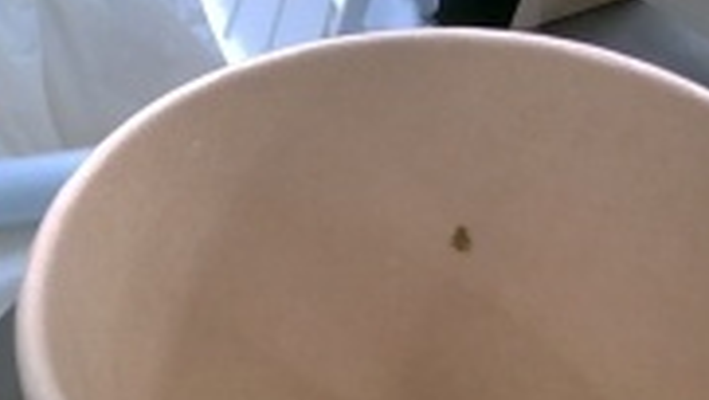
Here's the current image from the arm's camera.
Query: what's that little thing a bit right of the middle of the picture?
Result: a small brown speck
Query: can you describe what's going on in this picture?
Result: it's a blurry close-up looking into a large, pinkish-tan round container with a small brown speck on its inner wall. behind the rim there are some pale bluish-white things on the left, plus a dark object and a grey surface toward the top right.
Query: Which is closer to where the photo was taken from, the spot at (252, 9) or the spot at (311, 327)? Use a full sentence.
Result: When the spot at (252, 9) and the spot at (311, 327) are compared by distance to the camera, the closer is the spot at (311, 327).
Query: Compare the depth of the spot at (432, 5) and the spot at (193, 170); which is closer to the camera? Use a full sentence.
Result: Between the spot at (432, 5) and the spot at (193, 170), the lens is nearest to the spot at (193, 170).
Query: How much distance separates the camera from the cup at (444, 382)? (Unit: inches) Use a full sentence.
Result: As far as I can tell, the cup at (444, 382) is 5.4in from the camera.
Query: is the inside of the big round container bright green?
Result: no, it's a pinkish tan
